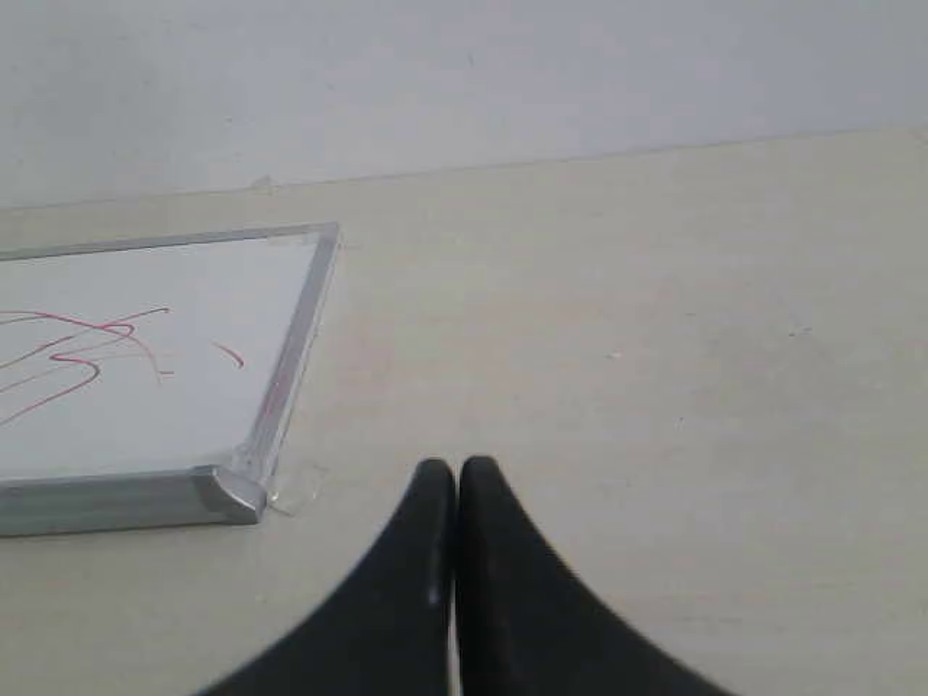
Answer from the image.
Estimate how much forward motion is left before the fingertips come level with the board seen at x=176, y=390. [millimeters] The approach depth from the fingertips to the board seen at x=176, y=390 is about 298 millimeters.
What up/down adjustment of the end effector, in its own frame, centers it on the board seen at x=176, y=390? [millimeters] The up/down offset of the board seen at x=176, y=390 from the tool axis, in the gripper frame, is 123 millimeters down.
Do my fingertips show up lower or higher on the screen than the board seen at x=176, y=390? The fingertips are lower in the shot.
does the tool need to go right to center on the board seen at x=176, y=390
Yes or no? no
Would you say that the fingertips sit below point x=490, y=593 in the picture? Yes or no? No.
